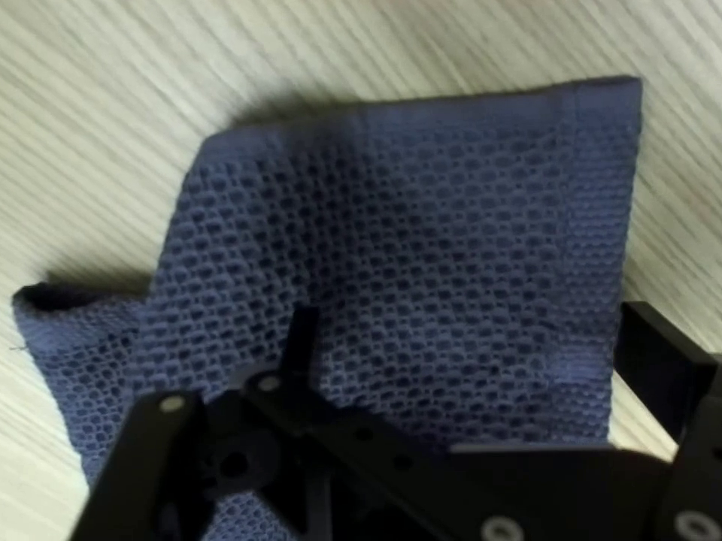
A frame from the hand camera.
If you stretched a string from the dark blue-grey honeycomb-knit cloth at (420, 226) straight to pixel (28, 305), how long would it be? It comes to 0.132 metres.
the camera and pixel (173, 220) less than 0.09 metres apart? True or false? false
Is distance camera to the dark blue-grey honeycomb-knit cloth at (420, 226) smaller than 0.3 metres? True or false? true
Is pixel (587, 471) further away from the camera than pixel (358, 249)? True or false? false
Pixel (28, 305) or pixel (250, 139), farther from camera? The more distant is pixel (28, 305).
From the camera, how far is pixel (19, 470)? I'd say 0.258 metres.
the depth at pixel (83, 277)? It's roughly 0.194 metres from the lens.
